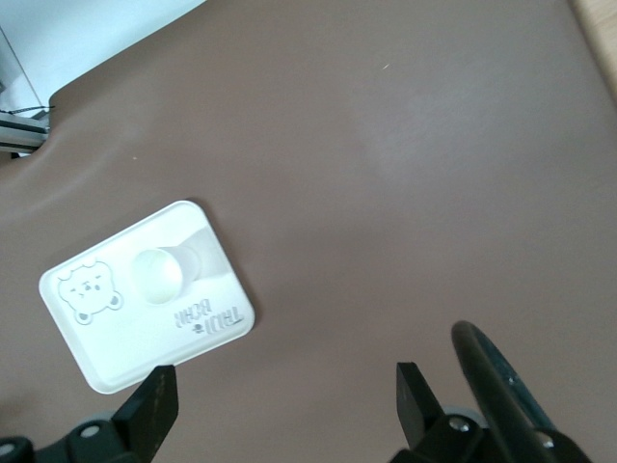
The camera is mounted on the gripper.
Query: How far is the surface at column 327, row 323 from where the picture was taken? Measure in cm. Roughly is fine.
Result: ~55cm
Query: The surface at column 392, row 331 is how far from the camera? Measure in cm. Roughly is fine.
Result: ~53cm
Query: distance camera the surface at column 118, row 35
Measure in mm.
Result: ~539mm
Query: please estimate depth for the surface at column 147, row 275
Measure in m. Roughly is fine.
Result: ~0.57m
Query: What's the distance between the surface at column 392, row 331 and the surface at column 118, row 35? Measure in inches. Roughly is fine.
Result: ~23in
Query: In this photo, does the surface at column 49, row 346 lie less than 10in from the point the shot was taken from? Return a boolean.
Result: false
